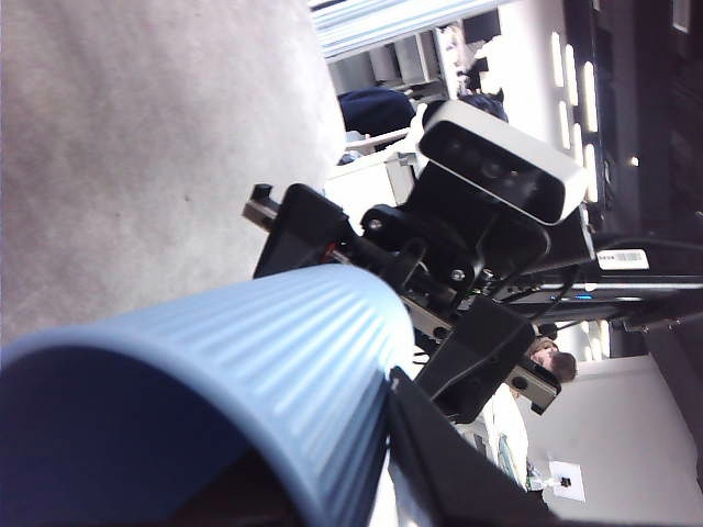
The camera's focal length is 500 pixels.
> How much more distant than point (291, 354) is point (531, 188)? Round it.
10 centimetres
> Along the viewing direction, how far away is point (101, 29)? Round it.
34 centimetres
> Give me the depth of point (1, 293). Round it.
24 centimetres
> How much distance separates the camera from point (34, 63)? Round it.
28 centimetres
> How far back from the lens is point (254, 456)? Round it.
8 centimetres
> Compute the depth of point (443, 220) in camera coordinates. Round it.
24 centimetres
